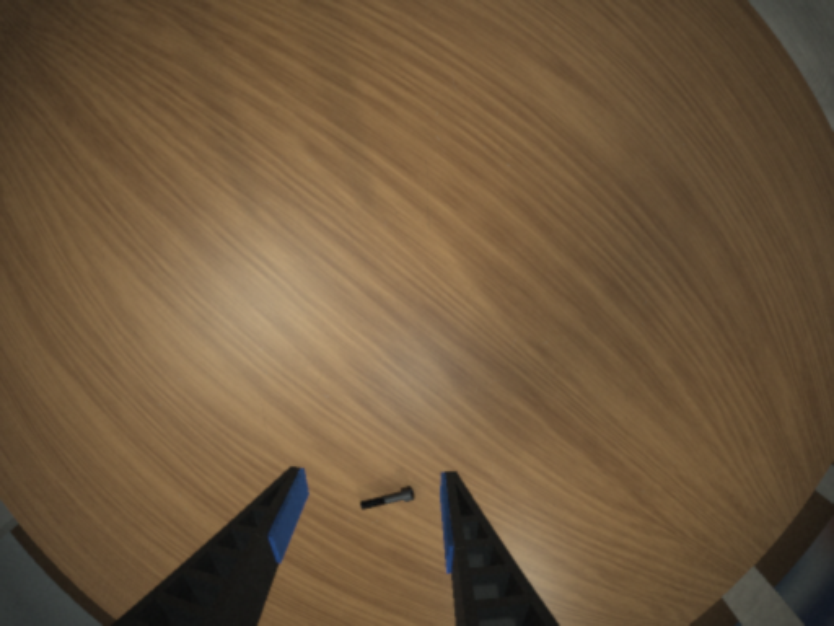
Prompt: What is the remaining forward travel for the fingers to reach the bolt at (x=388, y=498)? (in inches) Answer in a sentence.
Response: The fingertips would draw even with the bolt at (x=388, y=498) after a forward move of 2.3 in.

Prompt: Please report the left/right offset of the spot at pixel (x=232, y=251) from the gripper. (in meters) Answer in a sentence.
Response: The lateral move that lines the hand up with the spot at pixel (x=232, y=251) is 0.082 m to the left.

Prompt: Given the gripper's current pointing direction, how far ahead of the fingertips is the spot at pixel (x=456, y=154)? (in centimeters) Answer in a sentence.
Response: Moving straight along its axis, the tool tip reaches the level of the spot at pixel (x=456, y=154) after 6.4 cm.

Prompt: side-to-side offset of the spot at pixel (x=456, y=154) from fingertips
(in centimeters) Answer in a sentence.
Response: Laterally, the spot at pixel (x=456, y=154) lies away from the gripper tips by 3.7 cm to the right.

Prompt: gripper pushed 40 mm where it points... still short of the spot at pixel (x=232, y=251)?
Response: yes

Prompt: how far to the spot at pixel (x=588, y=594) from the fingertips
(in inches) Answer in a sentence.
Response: From the end effector fingertips to the spot at pixel (x=588, y=594) it is 10.7 in.

